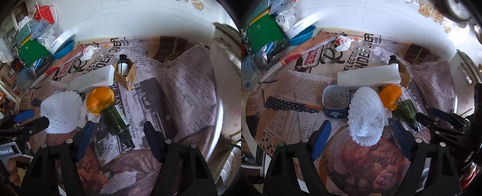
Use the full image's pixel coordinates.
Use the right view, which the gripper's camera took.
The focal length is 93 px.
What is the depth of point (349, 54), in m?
0.303
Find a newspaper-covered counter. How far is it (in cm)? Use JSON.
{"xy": [290, 84], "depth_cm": 20.9}
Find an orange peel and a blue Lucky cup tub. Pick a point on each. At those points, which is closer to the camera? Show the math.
Orange peel: at (390, 95), depth ≈ 19.0 cm
Blue Lucky cup tub: at (336, 103), depth ≈ 16.7 cm
Compare the depths: 16.7 < 19.0
Closer: blue Lucky cup tub
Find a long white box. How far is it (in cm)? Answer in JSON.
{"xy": [369, 77], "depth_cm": 21.0}
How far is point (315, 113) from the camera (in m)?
0.185
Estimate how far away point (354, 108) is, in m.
0.122
